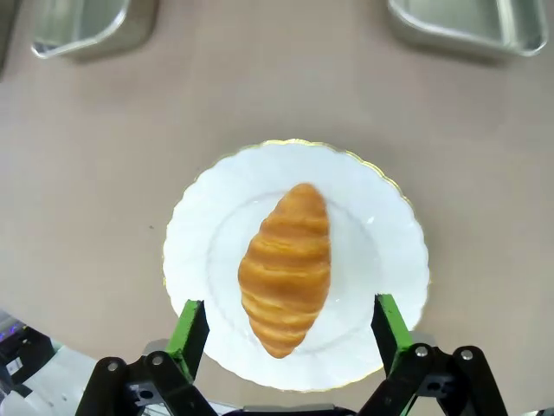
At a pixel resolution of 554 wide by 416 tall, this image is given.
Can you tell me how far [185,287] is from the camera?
22.1cm

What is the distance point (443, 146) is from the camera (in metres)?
0.20

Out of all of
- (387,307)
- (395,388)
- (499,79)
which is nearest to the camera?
(395,388)

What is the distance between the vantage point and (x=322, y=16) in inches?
8.05

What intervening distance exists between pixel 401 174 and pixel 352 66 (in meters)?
0.09

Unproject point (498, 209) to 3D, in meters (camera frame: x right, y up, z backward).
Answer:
(0.163, 0.006, -0.188)

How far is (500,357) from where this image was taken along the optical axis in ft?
0.66

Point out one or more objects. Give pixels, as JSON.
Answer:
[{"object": "plate", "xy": [385, 235]}, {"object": "croissant", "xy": [286, 268]}]

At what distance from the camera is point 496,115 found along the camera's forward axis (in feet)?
0.59

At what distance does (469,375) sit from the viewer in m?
0.08

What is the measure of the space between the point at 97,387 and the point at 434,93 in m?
0.25

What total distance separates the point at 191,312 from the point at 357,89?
18.3 centimetres

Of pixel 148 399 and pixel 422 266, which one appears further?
pixel 422 266

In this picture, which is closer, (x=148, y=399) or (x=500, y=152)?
(x=148, y=399)

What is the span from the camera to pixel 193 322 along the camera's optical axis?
0.392 feet

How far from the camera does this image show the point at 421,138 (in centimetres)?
20.1

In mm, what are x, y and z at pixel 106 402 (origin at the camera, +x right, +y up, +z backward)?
(-50, -56, -74)

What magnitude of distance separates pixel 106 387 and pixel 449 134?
238 millimetres
